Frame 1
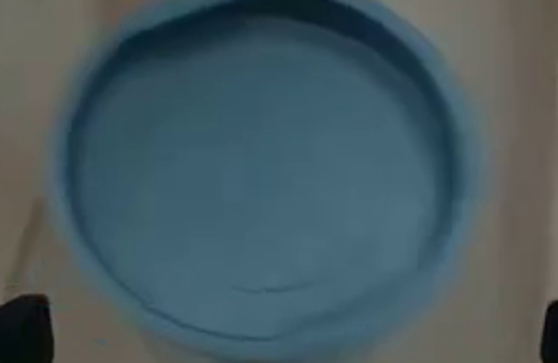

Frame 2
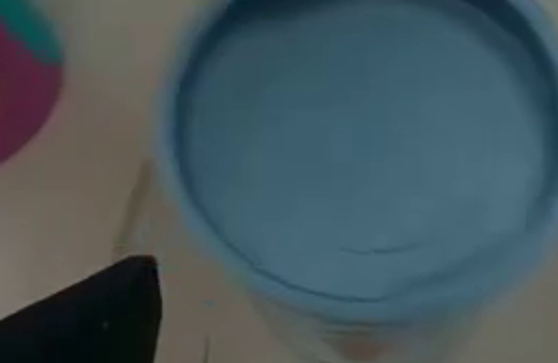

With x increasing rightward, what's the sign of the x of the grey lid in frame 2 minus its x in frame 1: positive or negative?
positive
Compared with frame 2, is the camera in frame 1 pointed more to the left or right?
right
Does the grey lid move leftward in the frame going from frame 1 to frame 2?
no
